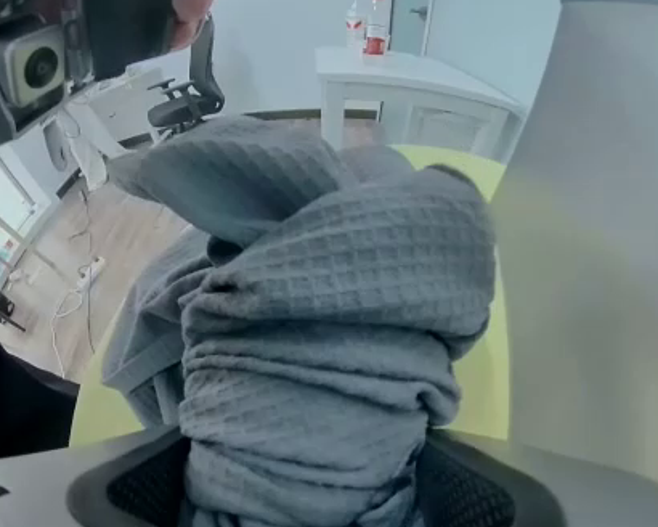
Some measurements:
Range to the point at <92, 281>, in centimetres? roughly 101.8 centimetres
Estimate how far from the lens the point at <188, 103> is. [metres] roughly 1.432 metres
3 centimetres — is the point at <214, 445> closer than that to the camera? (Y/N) N
